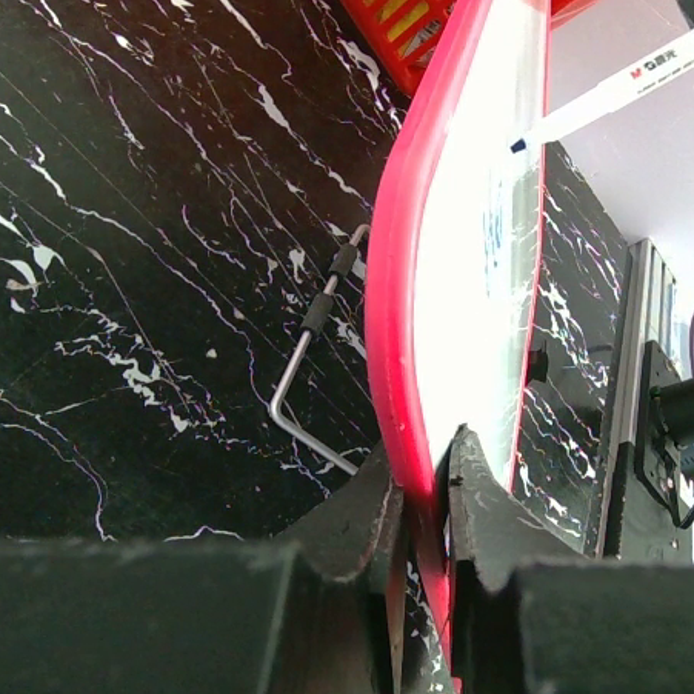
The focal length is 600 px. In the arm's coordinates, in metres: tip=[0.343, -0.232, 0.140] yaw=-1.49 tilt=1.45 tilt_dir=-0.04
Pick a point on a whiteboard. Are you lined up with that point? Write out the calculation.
Whiteboard: at (468, 302)
Spot straight below the gripper: (424, 446)
Offset right in the image ≈ -0.008 m, after correcting for the viewing angle (in raw pixels, the point is right of the landing spot)
Offset up in the image ≈ 0.028 m
Image right, in the arm's axes = (cos(yaw), sin(yaw)) = (cos(-1.49), sin(-1.49)) = (0.081, -0.997)
Image up, in the arm's axes = (-sin(yaw), cos(yaw)) = (0.997, 0.081)
Move = offset right × image right + offset up × image up = -0.008 × (0.081, -0.997) + 0.028 × (0.997, 0.081) = (0.027, 0.010) m
Goal = tip + move = (0.343, -0.232) + (0.027, 0.010) = (0.370, -0.222) m
Length of the move = √(0.027² + 0.010²) = 0.029 m
Lined up (within 0.02 m)? 0.029 ≥ 0.02, so no
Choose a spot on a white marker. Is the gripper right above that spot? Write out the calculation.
White marker: at (631, 79)
Spot straight below the gripper: (424, 446)
Offset right in the image ≈ 0.027 m
Offset up in the image ≈ 0.113 m
Image right, in the arm's axes = (cos(yaw), sin(yaw)) = (cos(-1.49), sin(-1.49)) = (0.081, -0.997)
Image up, in the arm's axes = (-sin(yaw), cos(yaw)) = (0.997, 0.081)
Move = offset right × image right + offset up × image up = 0.027 × (0.081, -0.997) + 0.113 × (0.997, 0.081) = (0.115, -0.018) m
Goal = tip + move = (0.343, -0.232) + (0.115, -0.018) = (0.458, -0.250) m
Length of the move = √(0.115² + (-0.018)²) = 0.116 m
Lined up (within 0.02 m)? 0.116 ≥ 0.02, so no
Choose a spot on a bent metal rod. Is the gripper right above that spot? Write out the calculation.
Bent metal rod: at (317, 313)
Spot straight below the gripper: (424, 446)
Offset right in the image ≈ 0.044 m, after correcting for the viewing angle (in raw pixels, the point is left of the landing spot)
Offset up in the image ≈ 0.130 m
Image right, in the arm's axes = (cos(yaw), sin(yaw)) = (cos(-1.49), sin(-1.49)) = (0.081, -0.997)
Image up, in the arm's axes = (-sin(yaw), cos(yaw)) = (0.997, 0.081)
Move = offset right × image right + offset up × image up = 0.044 × (0.081, -0.997) + 0.130 × (0.997, 0.081) = (0.133, -0.033) m
Goal = tip + move = (0.343, -0.232) + (0.133, -0.033) = (0.476, -0.265) m
Length of the move = √(0.133² + (-0.033)²) = 0.137 m
Lined up (within 0.02 m)? 0.137 ≥ 0.02, so no
